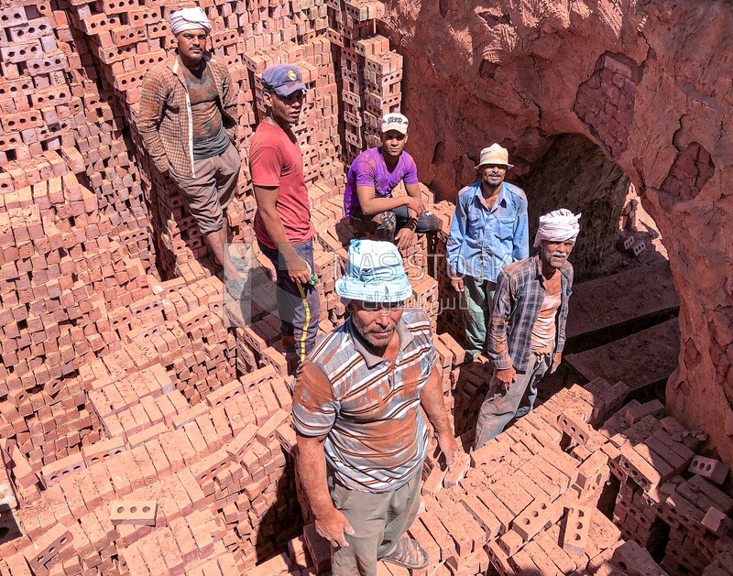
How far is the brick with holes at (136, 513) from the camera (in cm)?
462.9
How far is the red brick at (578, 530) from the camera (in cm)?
493.4
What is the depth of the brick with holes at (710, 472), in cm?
539.1
